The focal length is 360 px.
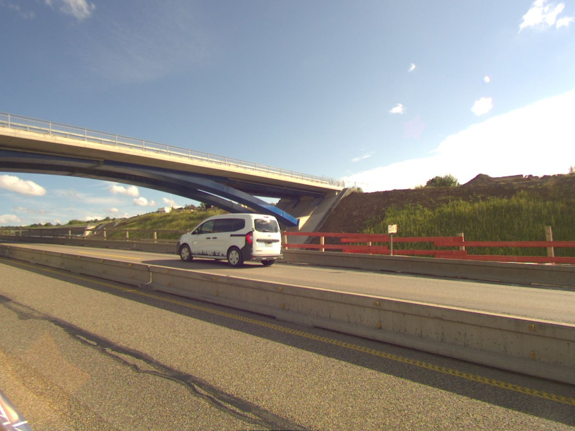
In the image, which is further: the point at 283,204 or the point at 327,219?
the point at 283,204

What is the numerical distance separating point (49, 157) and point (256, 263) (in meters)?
25.1

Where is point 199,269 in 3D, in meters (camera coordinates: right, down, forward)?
(-2.69, 1.62, 10.91)

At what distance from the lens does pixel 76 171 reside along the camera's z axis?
33.5 metres

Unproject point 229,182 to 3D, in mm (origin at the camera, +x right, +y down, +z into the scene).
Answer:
(-7014, -3830, 43182)

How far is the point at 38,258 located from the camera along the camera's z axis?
1230 cm

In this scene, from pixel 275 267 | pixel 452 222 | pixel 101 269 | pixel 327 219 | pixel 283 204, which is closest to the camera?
pixel 101 269

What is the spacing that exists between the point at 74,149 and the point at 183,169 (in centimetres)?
1095

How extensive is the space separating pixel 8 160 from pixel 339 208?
4075 centimetres

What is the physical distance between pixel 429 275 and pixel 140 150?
27899 mm

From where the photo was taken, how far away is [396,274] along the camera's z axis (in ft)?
35.2

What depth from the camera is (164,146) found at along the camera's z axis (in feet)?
109

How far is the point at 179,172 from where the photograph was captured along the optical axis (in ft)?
123

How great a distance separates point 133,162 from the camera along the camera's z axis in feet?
106

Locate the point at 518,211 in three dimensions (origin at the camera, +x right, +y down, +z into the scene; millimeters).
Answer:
(24378, -390, 38749)

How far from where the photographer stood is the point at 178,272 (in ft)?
33.3

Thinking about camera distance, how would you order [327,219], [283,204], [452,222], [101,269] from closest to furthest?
[101,269] → [452,222] → [327,219] → [283,204]

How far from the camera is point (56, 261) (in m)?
11.2

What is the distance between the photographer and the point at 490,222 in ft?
128

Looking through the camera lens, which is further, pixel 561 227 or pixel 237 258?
pixel 561 227

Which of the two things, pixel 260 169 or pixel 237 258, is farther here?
pixel 260 169

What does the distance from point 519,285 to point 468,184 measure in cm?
4400

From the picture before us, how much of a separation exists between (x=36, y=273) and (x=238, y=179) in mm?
34026
